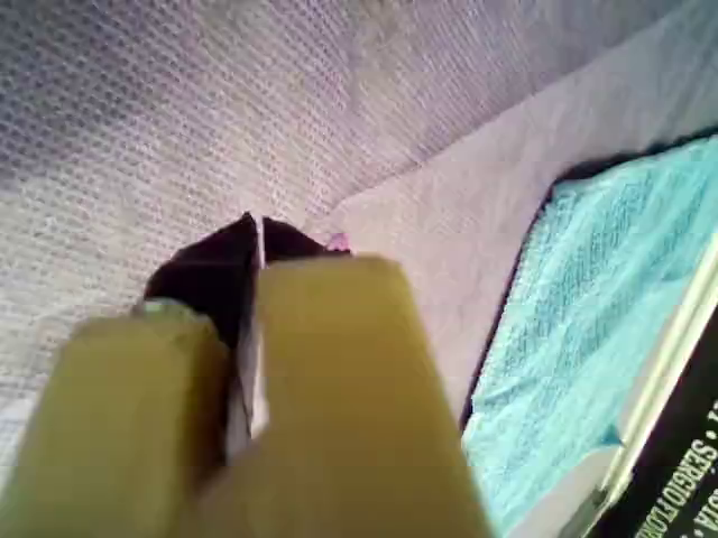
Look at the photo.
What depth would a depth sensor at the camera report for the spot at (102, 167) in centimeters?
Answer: The spot at (102, 167) sits 8.9 cm from the camera.
